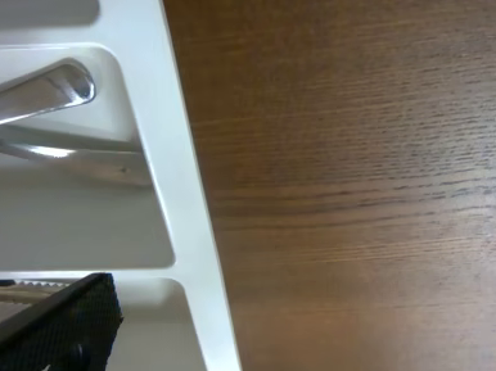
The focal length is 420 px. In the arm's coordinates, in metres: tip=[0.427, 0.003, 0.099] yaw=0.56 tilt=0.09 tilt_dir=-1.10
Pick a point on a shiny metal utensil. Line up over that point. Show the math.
Shiny metal utensil: pixel (61, 87)
Where the gripper would land: (315, 101)
Error right in the picture ≈ -0.113 m
Error up in the picture ≈ 0.008 m
Picture right, in the arm's axes = (cos(yaw), sin(yaw)) = (cos(0.56), sin(0.56)) = (0.847, 0.531)
Picture up, in the arm's axes = (-sin(yaw), cos(yaw)) = (-0.531, 0.847)
Move = error right · picture right + error up · picture up = -0.113 · (0.847, 0.531) + 0.008 · (-0.531, 0.847) = (-0.100, -0.053) m
Target = tip + move = (0.427, 0.003) + (-0.100, -0.053) = (0.327, -0.050) m
Length of the move = √((-0.100)² + (-0.053)²) = 0.113 m
Lined up before the move (within 0.02 m)? 0.113 ≥ 0.02, so no
